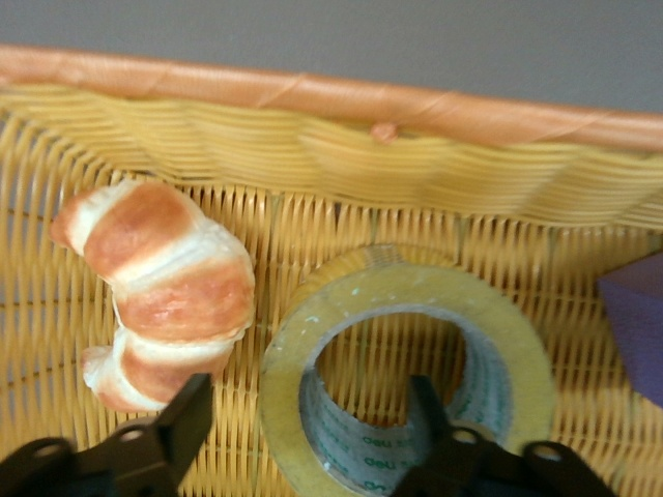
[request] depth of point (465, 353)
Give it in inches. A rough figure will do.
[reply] Around 8 inches.
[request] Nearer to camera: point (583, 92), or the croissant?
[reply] The croissant.
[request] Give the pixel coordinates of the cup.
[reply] The camera can't see the cup from here.
